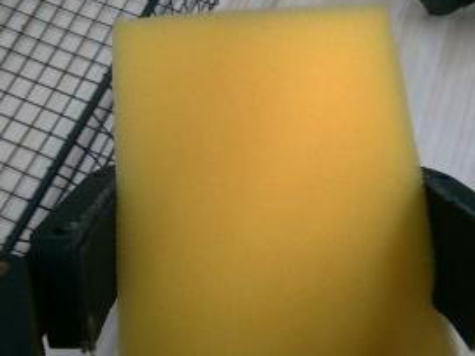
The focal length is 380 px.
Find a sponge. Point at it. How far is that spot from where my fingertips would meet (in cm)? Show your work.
Where the fingertips would meet: pixel (263, 186), depth ≈ 11.4 cm
Sponge: pixel (276, 256), depth ≈ 7.8 cm
Forward = object depth - fingertip depth = 7.8 - 11.4 = -3.6 cm
Right of the fingertips ≈ 0.0 cm
Down from the fingertips ≈ 1.2 cm
Straight-line distance = √(forward² + right² + down²) = √((-3.6)² + 0.0² + 1.2²) = 3.8 cm
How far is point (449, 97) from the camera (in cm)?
23.2
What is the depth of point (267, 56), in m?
0.09
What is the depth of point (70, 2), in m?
0.24
